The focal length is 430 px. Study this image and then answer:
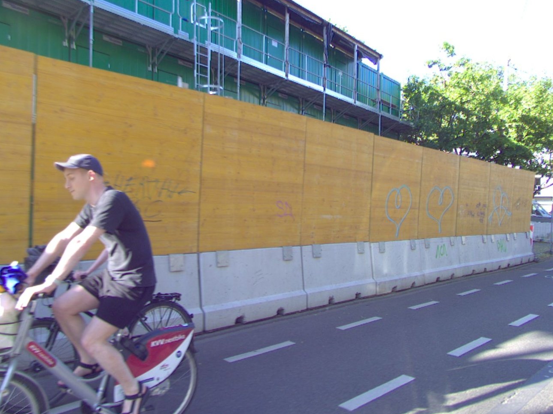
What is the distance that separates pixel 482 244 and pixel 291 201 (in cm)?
775

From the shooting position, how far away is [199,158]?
548cm

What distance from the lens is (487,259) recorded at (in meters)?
12.3

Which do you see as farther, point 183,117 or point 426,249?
point 426,249

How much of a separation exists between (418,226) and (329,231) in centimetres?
322

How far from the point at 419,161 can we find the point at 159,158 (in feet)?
21.2

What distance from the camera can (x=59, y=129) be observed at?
167 inches

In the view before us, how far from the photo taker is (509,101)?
20981 mm

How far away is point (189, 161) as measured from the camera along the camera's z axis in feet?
17.6

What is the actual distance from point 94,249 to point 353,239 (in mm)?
6128

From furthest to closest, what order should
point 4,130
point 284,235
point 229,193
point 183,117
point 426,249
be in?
point 426,249, point 284,235, point 229,193, point 183,117, point 4,130

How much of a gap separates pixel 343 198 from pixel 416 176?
2714mm

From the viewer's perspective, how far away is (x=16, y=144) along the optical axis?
3976 mm

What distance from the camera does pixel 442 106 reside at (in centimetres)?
2192

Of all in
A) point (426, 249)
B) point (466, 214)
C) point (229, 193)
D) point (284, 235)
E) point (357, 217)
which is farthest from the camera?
point (466, 214)

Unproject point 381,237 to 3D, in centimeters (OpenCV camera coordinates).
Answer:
(207, 58, 866)

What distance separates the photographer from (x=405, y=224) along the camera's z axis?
9376 millimetres

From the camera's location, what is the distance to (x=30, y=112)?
13.3ft

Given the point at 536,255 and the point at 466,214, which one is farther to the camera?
the point at 536,255

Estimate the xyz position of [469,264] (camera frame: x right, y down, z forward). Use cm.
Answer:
(494, 142, 1140)

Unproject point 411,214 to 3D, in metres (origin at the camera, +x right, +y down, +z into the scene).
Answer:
(2.89, 0.15, 9.50)

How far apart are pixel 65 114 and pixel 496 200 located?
12.1 metres

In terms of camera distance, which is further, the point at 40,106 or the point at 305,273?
the point at 305,273
